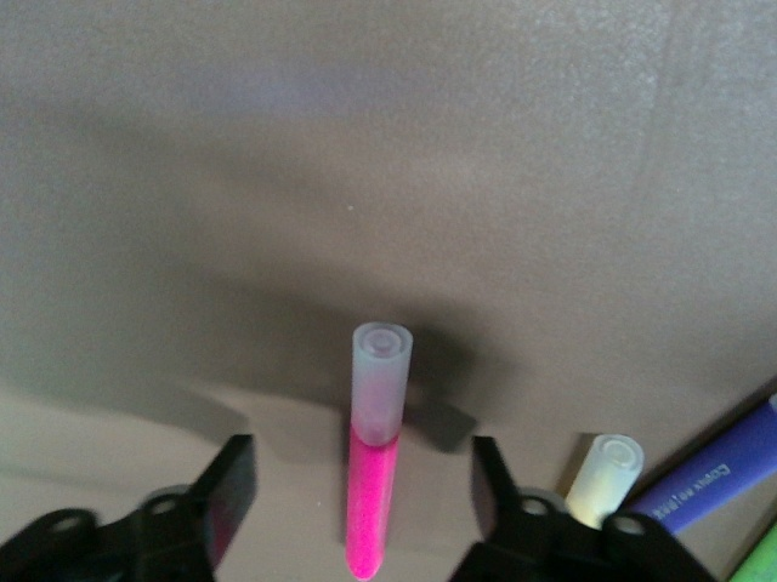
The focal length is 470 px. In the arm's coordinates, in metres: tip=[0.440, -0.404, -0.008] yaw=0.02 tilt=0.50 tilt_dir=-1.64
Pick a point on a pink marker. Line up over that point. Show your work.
Pink marker: at (372, 497)
Spot straight below the gripper: (362, 473)
Gap right in the image ≈ 0.003 m
Gap up in the image ≈ -0.005 m
Image right, in the arm's axes = (cos(yaw), sin(yaw)) = (cos(0.02), sin(0.02)) = (1.000, 0.020)
Image up, in the arm's axes = (-sin(yaw), cos(yaw)) = (-0.020, 1.000)
Move = gap right × image right + gap up × image up = 0.003 × (1.000, 0.020) + (-0.005) × (-0.020, 1.000) = (0.003, -0.005) m
New position = tip + move = (0.440, -0.404) + (0.003, -0.005) = (0.443, -0.409) m
Distance to move = √(0.003² + (-0.005)²) = 0.006 m
Lined up before moving (within 0.02 m)? 0.006 < 0.02, so yes
